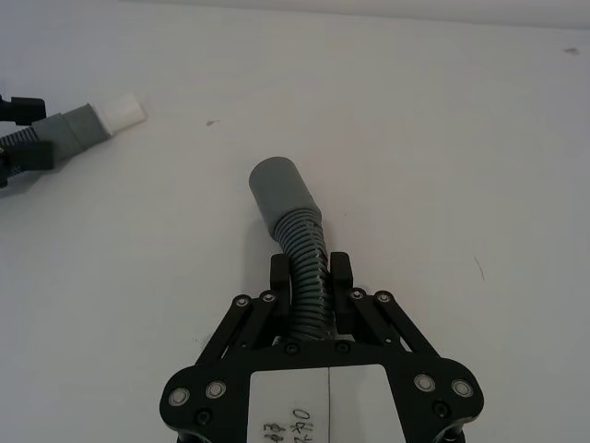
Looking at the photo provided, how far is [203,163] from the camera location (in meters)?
0.213

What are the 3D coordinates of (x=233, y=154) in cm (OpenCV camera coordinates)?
(-3.8, -4.0, 21.5)

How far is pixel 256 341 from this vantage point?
0.435ft

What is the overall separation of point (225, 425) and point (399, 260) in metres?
0.108

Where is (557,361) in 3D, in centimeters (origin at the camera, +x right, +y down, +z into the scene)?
(10.4, 5.6, 14.4)

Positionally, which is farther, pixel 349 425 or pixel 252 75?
pixel 252 75

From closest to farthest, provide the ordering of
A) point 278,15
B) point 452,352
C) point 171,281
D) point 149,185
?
point 452,352 < point 171,281 < point 149,185 < point 278,15

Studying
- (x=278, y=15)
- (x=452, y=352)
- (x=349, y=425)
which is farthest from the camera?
(x=278, y=15)

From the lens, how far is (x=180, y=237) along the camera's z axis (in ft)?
0.614

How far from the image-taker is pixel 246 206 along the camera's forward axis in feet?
0.638

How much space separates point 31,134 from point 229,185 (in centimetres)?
12.5

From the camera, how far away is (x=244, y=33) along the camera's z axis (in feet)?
0.951

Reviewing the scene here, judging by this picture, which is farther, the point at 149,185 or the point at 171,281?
the point at 149,185

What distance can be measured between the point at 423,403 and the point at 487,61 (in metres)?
0.233

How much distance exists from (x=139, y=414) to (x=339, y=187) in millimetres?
139

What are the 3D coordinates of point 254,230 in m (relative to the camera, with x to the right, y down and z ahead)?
(-0.021, 0.005, 0.186)

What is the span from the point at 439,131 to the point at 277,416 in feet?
0.593

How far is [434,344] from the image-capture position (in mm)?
150

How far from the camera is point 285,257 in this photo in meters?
0.163

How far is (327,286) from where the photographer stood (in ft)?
0.514

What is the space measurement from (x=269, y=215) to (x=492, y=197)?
0.114 m

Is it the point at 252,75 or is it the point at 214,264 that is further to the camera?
the point at 252,75

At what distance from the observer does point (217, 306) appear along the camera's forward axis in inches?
6.52
